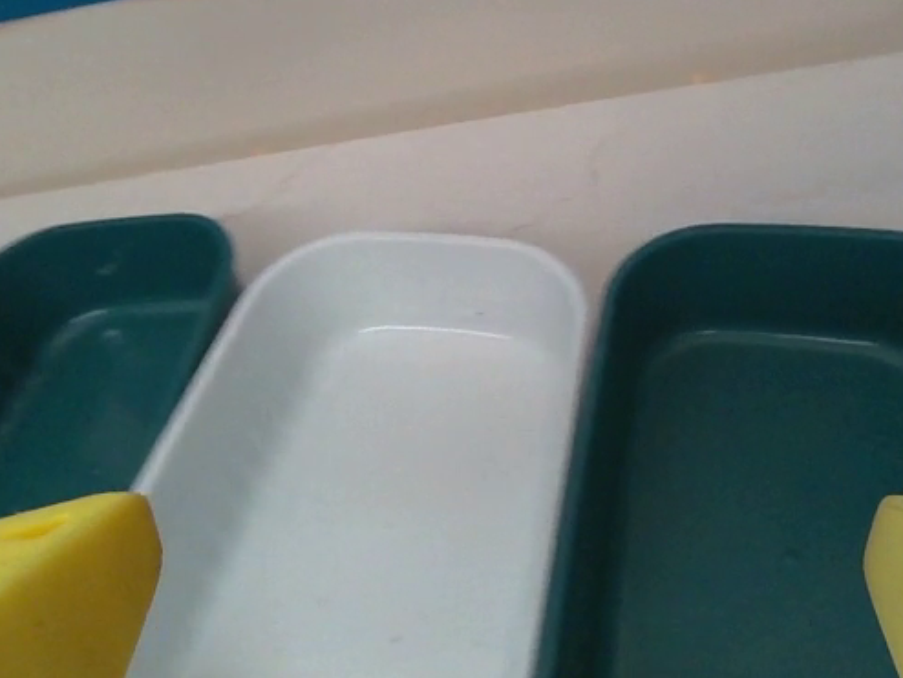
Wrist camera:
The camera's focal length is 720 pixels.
The sideways direction that takes the gripper away from the dark teal plastic bin at column 788, row 375 is left.
the on-screen vertical direction for getting the dark teal plastic bin at column 788, row 375 to the white tray at column 350, row 481 is down
The photo shows the white tray at column 350, row 481, relative to the dark teal plastic bin at column 788, row 375, on the left.
